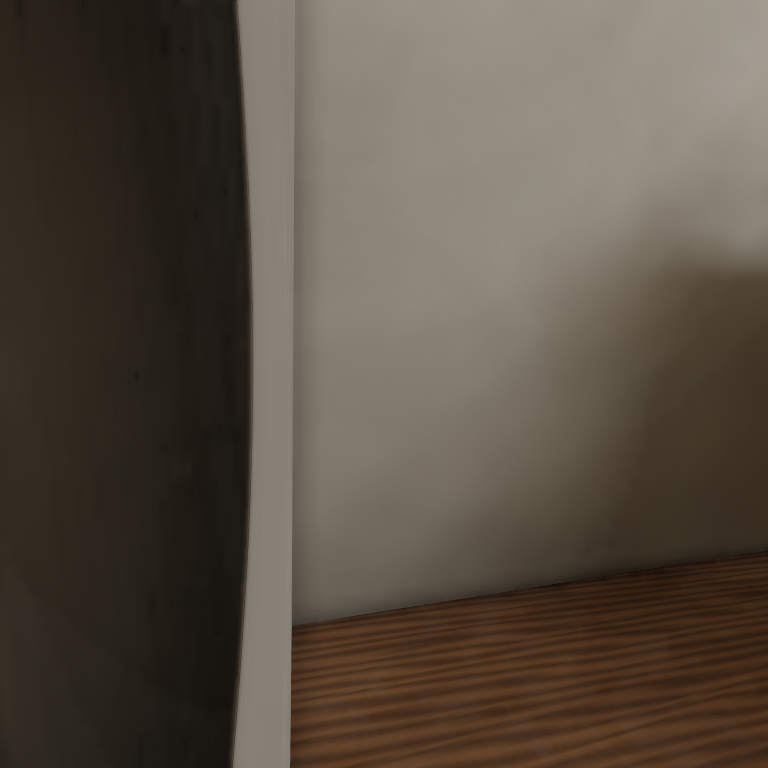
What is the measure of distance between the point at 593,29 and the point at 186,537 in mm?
905

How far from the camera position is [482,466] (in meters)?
0.60

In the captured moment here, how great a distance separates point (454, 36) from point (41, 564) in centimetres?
74.7

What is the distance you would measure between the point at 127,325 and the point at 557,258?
2.139ft

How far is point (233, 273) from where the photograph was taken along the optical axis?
30.7 cm

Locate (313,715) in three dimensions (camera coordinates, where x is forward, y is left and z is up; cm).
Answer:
(40.5, 8.1, -38.1)

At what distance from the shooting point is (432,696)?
431mm

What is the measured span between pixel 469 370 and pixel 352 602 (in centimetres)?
41.7

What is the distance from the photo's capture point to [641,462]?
68.5 cm

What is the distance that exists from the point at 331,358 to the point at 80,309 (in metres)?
0.43

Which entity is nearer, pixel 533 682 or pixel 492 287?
pixel 533 682

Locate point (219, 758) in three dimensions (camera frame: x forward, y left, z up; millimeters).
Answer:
(260, 122, -277)

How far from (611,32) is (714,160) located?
1.010 ft

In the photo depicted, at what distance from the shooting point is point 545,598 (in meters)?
0.61

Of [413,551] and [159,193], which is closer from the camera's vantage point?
[159,193]

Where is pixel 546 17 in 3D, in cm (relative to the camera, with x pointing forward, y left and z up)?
(56.6, -26.1, 58.9)

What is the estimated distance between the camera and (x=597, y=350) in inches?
25.18

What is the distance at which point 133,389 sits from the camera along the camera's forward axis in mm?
118

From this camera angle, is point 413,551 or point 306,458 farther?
point 413,551

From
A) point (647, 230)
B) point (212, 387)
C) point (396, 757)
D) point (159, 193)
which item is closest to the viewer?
point (159, 193)

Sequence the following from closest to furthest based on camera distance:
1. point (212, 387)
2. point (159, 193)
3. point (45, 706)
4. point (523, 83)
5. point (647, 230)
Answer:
point (45, 706), point (159, 193), point (212, 387), point (523, 83), point (647, 230)

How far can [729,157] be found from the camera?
2.235ft

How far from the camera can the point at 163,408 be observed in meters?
0.14
